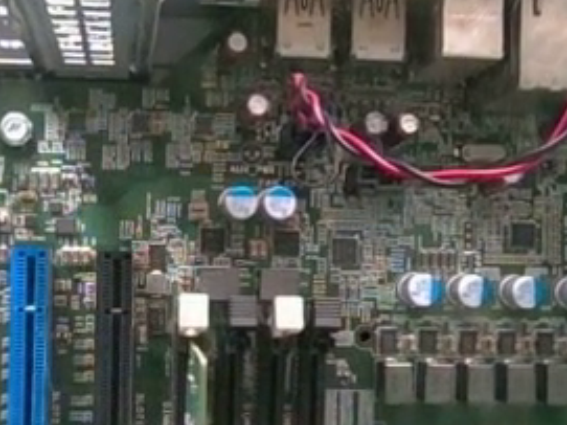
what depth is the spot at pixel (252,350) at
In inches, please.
around 8.0 inches
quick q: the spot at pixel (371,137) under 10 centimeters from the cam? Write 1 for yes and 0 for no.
0
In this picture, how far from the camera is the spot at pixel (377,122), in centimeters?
around 20.7 centimeters
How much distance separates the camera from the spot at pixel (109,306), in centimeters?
around 19.4 centimeters
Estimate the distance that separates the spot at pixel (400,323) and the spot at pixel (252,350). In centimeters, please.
around 4.0 centimeters
